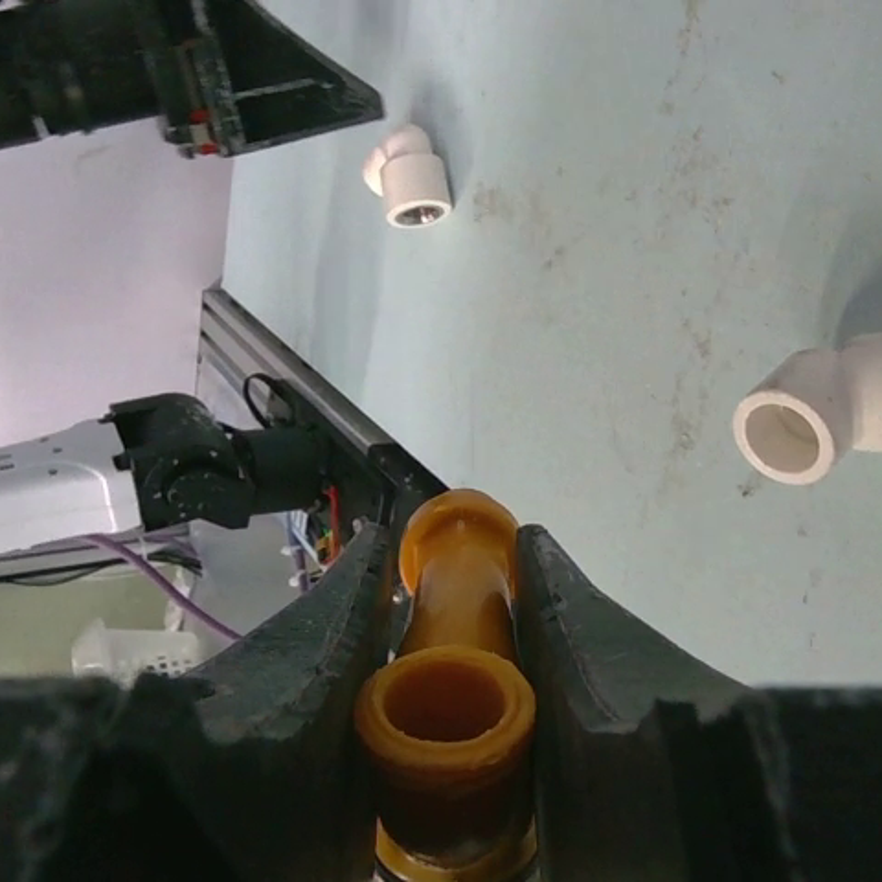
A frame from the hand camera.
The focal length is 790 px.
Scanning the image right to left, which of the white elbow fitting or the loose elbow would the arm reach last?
The loose elbow
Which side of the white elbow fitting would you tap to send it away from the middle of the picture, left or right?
Left
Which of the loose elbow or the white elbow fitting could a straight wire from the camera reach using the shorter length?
The white elbow fitting
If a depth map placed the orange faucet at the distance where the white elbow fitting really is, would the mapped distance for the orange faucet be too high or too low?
Too high
